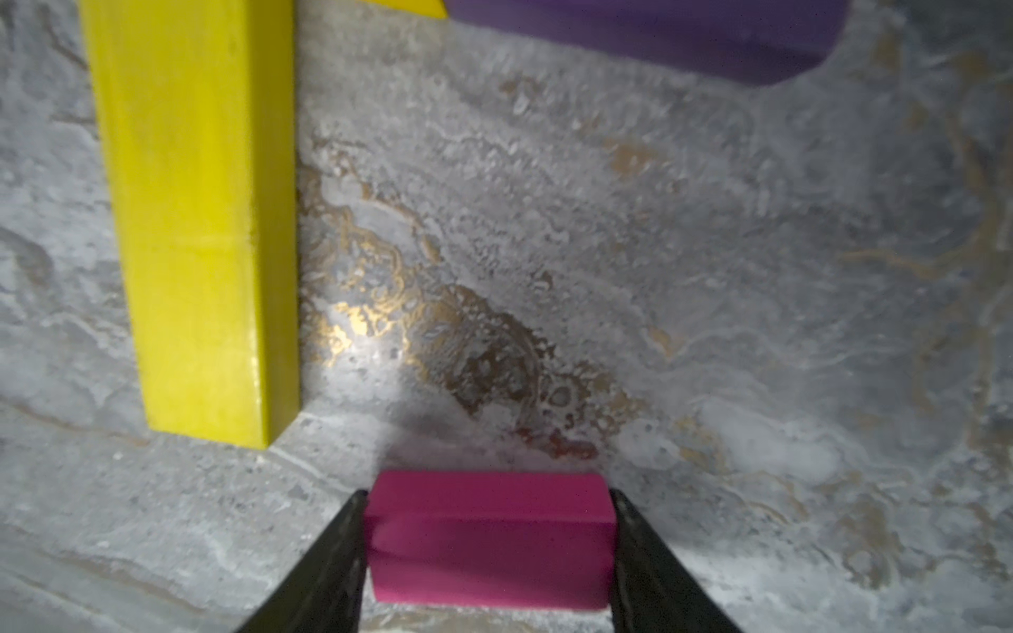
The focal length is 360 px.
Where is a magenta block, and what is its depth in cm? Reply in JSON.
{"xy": [472, 539], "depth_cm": 8.4}
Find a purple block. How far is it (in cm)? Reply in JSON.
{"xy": [744, 40], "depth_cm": 5.4}
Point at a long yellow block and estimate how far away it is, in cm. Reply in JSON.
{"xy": [191, 62], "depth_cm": 6.1}
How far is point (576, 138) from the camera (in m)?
0.073
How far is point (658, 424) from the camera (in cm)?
9.0
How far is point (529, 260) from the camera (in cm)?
8.1
